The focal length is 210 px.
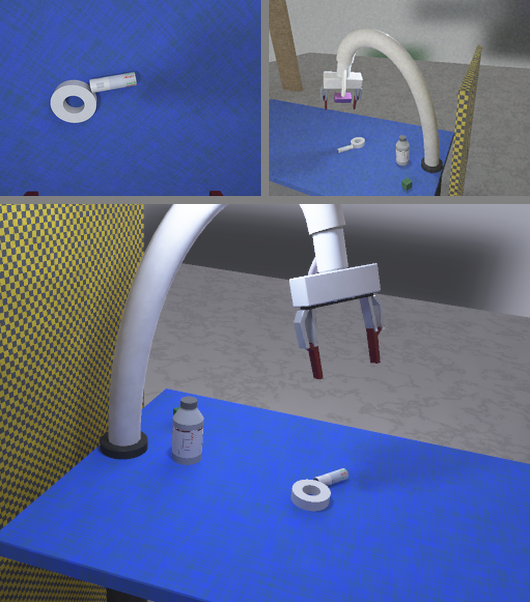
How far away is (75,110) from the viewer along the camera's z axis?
342 mm

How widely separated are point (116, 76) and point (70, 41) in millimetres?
81

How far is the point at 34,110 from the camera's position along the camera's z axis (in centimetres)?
34.5

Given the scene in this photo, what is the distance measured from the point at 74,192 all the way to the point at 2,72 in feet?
0.928

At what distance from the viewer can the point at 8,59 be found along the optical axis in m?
0.303

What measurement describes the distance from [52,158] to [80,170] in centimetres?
5.9

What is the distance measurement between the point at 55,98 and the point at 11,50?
0.283 feet

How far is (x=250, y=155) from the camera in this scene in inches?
17.92

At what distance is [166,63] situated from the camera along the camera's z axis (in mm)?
328

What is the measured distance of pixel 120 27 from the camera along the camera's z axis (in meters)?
0.296

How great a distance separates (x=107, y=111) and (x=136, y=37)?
135 millimetres

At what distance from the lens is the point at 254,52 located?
0.334m

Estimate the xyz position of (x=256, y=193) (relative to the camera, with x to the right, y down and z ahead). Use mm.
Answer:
(339, 257, 530)

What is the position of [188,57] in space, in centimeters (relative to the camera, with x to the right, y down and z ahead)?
(9.5, -6.5, 32.7)

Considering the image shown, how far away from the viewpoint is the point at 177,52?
1.053 feet

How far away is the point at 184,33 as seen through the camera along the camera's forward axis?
0.308 metres

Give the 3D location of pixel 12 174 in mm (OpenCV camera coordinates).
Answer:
(-220, 144, 404)
